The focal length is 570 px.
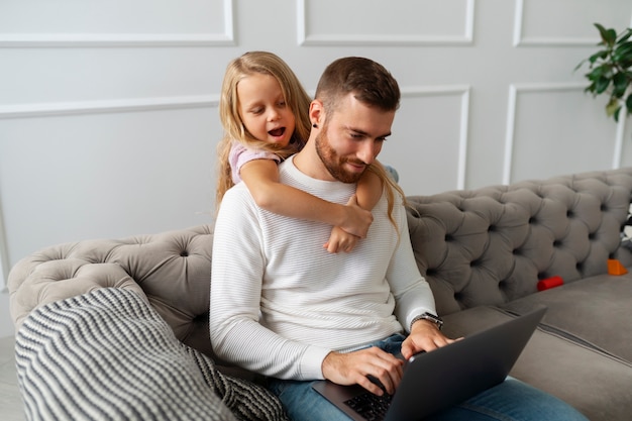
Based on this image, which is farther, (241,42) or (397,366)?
(241,42)

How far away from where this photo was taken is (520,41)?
327 centimetres

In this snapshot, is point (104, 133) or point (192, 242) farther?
point (104, 133)

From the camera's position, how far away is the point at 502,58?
3.26 metres

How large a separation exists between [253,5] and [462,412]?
1.96 meters

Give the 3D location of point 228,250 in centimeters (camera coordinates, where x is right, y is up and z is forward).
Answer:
(-18, -8, 116)

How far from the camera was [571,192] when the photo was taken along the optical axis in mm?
2064

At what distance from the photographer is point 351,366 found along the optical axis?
107 cm

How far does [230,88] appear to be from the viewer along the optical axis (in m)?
1.40

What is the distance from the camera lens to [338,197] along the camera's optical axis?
50.2 inches

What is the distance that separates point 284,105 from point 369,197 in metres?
0.32

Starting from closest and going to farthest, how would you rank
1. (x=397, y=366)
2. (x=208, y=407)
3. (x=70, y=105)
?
(x=208, y=407), (x=397, y=366), (x=70, y=105)

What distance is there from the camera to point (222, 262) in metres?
1.16

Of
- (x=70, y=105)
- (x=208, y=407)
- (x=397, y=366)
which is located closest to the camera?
(x=208, y=407)

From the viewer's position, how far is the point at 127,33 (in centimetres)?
227

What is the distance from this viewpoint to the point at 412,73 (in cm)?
299

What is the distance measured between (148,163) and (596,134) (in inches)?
113

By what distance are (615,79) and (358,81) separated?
2850 mm

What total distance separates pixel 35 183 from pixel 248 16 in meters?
1.11

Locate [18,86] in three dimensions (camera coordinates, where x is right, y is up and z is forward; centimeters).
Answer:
(-112, 47, 215)

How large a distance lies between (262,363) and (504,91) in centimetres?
268

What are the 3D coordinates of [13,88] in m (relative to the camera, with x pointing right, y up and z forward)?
(-1.13, 0.46, 2.15)

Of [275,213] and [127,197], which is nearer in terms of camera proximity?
[275,213]
